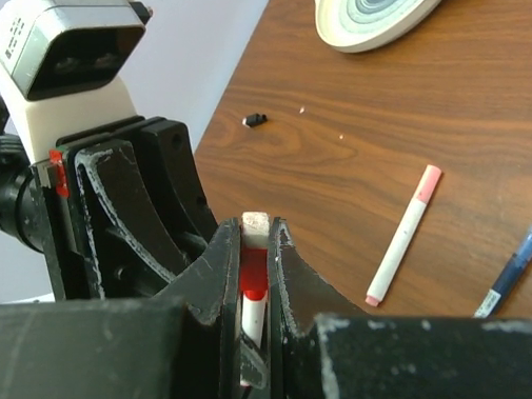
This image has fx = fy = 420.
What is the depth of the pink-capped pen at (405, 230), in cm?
33.7
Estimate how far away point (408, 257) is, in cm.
33.1
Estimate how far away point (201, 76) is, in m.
0.695
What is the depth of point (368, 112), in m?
0.423
